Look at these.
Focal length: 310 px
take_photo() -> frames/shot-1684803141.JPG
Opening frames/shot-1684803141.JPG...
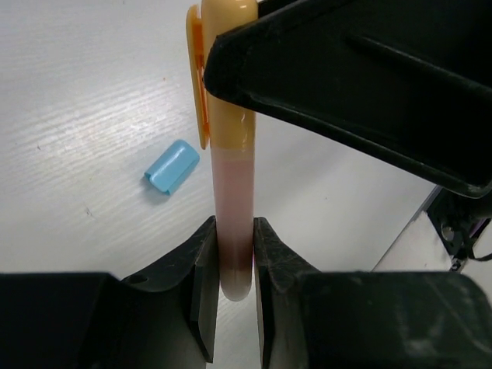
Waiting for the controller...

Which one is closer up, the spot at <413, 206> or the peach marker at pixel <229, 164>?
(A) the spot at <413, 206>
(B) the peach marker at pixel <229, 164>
(B) the peach marker at pixel <229, 164>
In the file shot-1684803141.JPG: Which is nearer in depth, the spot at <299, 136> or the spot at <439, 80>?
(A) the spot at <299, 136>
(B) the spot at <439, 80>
(B) the spot at <439, 80>
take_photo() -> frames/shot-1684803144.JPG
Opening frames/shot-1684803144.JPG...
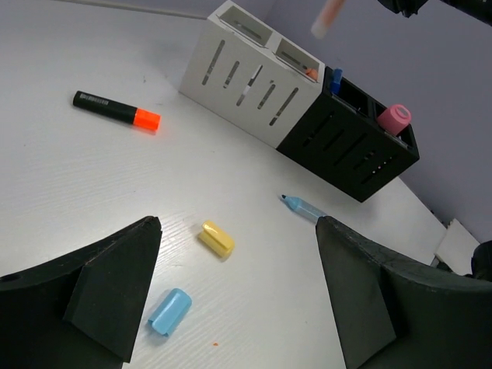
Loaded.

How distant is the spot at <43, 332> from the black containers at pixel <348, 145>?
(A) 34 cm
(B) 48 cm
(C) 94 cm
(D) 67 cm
(B) 48 cm
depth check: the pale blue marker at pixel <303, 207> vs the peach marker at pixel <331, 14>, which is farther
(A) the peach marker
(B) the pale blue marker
(B) the pale blue marker
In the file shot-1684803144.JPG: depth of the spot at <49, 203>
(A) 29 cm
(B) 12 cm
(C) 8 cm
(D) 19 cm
(A) 29 cm
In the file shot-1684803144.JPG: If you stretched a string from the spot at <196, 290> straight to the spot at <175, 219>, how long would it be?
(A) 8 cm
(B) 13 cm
(A) 8 cm
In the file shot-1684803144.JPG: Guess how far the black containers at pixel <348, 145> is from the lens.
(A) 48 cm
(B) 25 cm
(A) 48 cm
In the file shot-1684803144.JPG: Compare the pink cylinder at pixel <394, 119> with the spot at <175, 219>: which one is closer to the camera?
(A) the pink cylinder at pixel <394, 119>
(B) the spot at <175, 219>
(B) the spot at <175, 219>
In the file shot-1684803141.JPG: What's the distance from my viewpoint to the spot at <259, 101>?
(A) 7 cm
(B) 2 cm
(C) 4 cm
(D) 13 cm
(A) 7 cm
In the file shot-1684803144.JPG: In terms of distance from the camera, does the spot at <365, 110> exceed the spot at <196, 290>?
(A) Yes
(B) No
(A) Yes
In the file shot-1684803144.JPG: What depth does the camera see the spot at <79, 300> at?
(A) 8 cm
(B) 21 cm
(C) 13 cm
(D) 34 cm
(A) 8 cm
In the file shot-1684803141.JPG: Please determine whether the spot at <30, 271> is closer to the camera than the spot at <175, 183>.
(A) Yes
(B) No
(A) Yes
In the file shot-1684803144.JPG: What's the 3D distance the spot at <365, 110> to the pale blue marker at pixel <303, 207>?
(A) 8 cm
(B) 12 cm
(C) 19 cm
(C) 19 cm
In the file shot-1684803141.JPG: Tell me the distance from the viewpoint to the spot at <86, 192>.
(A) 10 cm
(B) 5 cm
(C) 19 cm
(C) 19 cm
